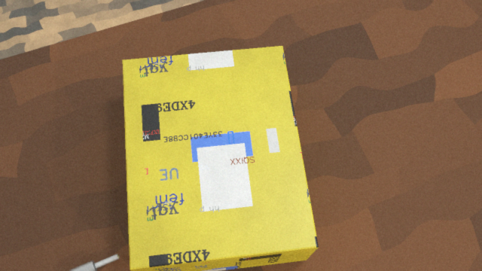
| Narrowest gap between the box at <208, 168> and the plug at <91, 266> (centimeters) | 1.6 |
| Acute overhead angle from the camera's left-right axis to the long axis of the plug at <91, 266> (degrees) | 24 |
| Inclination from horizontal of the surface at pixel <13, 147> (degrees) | 0 |
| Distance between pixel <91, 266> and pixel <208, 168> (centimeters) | 11.2 |
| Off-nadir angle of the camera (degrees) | 23 |
